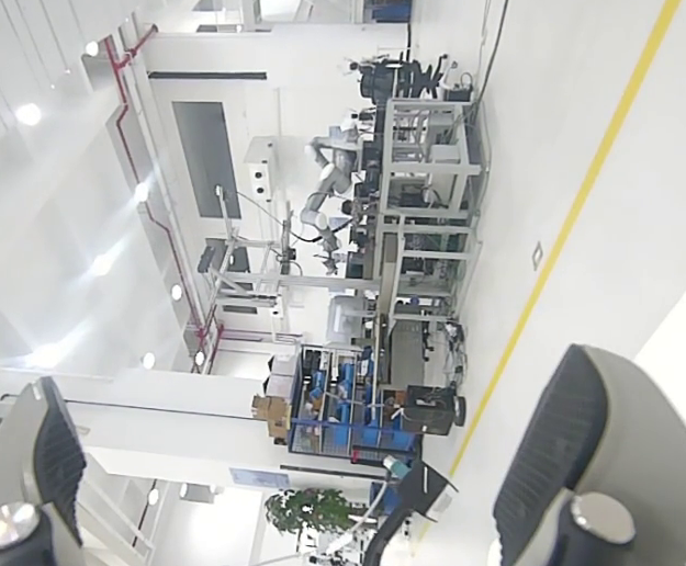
which is nearer, the point at (x=117, y=258) or the point at (x=576, y=43)
Answer in a sentence.
Answer: The point at (x=576, y=43) sits closer.
which is nearer, the point at (x=145, y=394) or the point at (x=481, y=423)
Answer in a sentence.
Answer: The point at (x=481, y=423) sits closer.
which is nearer, the point at (x=86, y=7) or the point at (x=212, y=316)
Answer in a sentence.
Answer: The point at (x=86, y=7) sits closer.
Estimate how far from the lens the point at (x=92, y=339) is. Use centimetres. Tell me briefly.
Answer: Close to 659 cm.
Let me check the distance from the point at (x=576, y=43) to the point at (x=117, y=258). Use centimetres. Tell me briefly.
Answer: Close to 632 cm.
Estimate the distance that separates the point at (x=212, y=316) and the point at (x=86, y=7). Use centimetres. Tell me briefly.
Answer: Somewhere around 458 cm.
How much is the distance from the point at (x=481, y=423) to the point at (x=92, y=339) in centimetres? Answer in a sentence.
Answer: That's roughly 553 cm.
